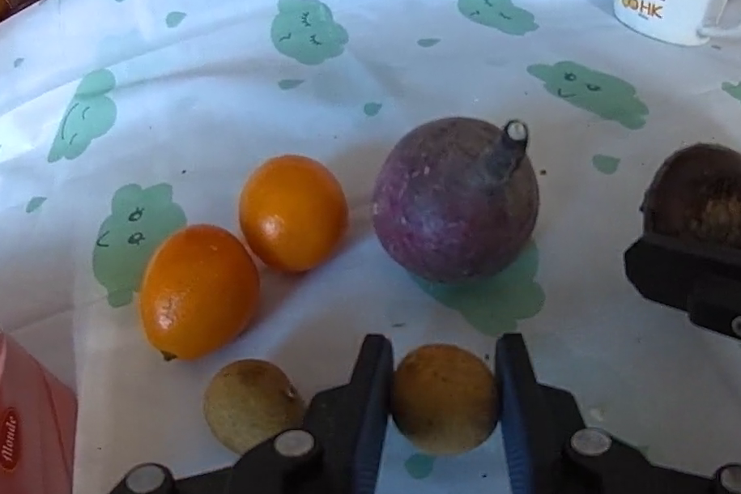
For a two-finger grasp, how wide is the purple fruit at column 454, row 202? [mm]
About 48 millimetres.
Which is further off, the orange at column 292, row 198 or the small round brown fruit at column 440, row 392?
The orange.
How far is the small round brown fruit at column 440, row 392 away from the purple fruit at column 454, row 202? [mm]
About 51 millimetres.
